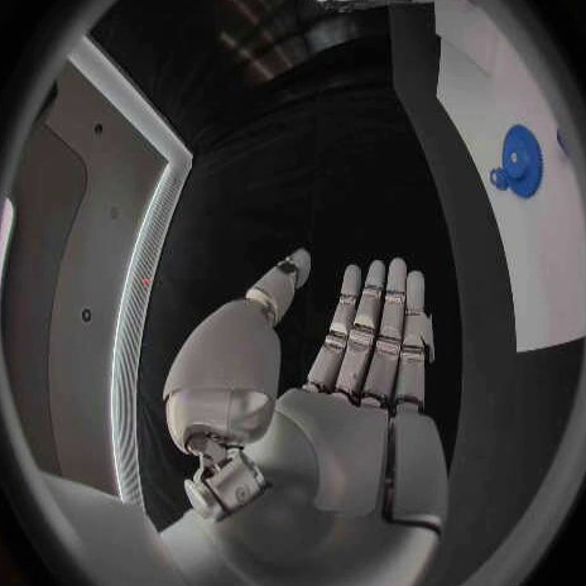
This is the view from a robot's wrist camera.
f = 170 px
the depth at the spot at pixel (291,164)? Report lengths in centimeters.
82.6 centimeters
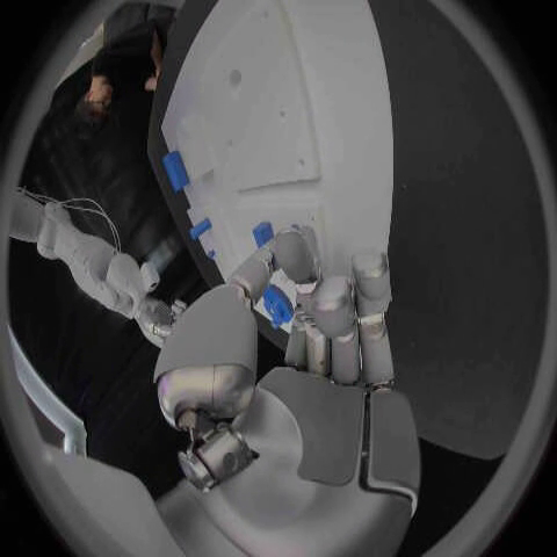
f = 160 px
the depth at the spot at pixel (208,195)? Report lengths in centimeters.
23.1 centimeters
